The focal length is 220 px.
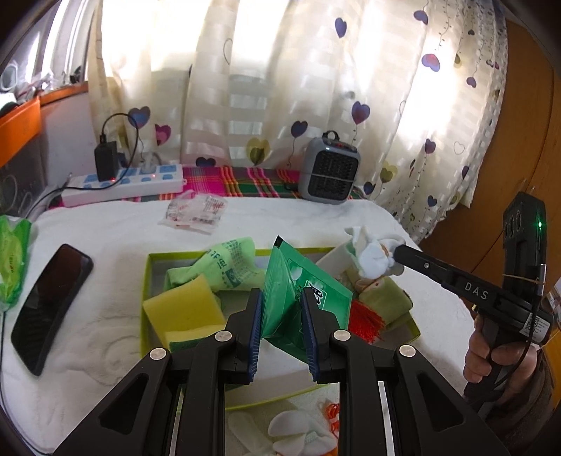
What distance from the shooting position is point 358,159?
391 millimetres

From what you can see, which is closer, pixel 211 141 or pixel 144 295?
pixel 144 295

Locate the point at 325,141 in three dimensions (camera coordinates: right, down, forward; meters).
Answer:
(0.086, -0.180, 0.370)

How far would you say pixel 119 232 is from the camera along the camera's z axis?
233mm

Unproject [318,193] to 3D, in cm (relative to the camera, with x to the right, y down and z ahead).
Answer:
(7.7, -9.0, 42.2)

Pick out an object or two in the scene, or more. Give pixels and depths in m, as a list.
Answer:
- green packet (295, 297): 0.123 m
- green box (146, 281): 0.168 m

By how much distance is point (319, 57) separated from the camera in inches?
12.73

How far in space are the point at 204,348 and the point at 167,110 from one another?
1.437 ft

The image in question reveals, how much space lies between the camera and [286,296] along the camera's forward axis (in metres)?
0.118

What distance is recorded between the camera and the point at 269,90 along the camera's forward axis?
1.231 ft

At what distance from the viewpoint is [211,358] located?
2.48 inches

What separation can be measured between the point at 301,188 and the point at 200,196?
0.659 ft

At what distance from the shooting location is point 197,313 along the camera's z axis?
0.493 ft

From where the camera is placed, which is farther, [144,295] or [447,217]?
[447,217]

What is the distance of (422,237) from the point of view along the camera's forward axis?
858mm

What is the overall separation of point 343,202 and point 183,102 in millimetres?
392

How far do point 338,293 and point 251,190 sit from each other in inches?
12.64

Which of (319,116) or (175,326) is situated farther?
(319,116)
